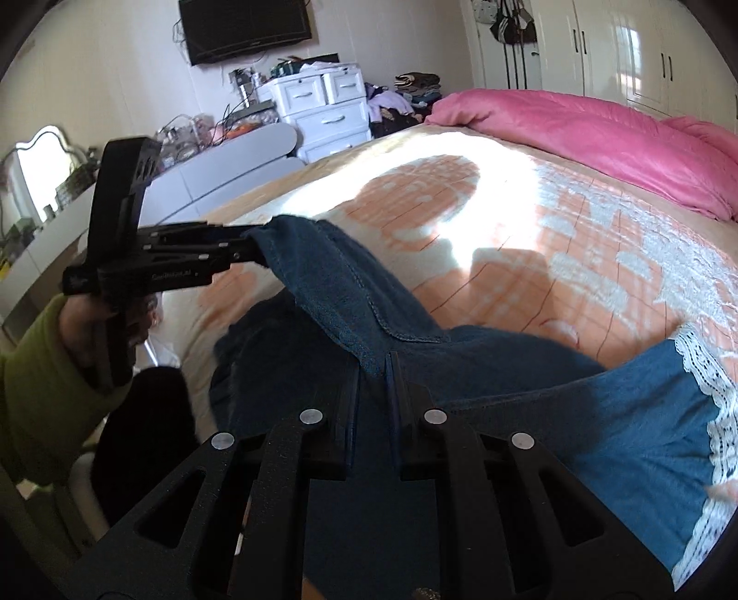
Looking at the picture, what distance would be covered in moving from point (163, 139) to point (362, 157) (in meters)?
1.18

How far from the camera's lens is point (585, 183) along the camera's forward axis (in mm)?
426

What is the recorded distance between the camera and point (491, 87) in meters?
2.34

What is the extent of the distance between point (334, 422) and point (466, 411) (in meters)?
0.08

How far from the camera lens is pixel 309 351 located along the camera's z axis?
0.22m

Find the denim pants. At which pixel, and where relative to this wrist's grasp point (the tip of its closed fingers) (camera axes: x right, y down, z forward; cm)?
[350, 296], offset (-1.1, -3.5, 1.7)

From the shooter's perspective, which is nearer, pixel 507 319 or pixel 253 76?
pixel 507 319

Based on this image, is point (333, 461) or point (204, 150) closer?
point (333, 461)

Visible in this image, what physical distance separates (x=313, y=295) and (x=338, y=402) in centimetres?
7.5

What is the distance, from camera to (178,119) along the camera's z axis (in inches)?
40.78

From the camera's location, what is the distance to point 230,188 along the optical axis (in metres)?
1.12

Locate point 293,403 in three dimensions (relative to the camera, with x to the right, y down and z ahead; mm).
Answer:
(-55, 80, 189)

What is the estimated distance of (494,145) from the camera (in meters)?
0.58

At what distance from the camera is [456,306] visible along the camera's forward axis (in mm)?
262

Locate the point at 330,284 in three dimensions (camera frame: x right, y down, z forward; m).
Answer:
(-0.021, -0.005, 0.150)

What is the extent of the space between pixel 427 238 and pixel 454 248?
0.04 meters

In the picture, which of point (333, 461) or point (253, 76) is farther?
point (253, 76)

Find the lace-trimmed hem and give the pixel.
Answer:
[705, 382]

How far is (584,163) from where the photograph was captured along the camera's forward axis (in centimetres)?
51.5
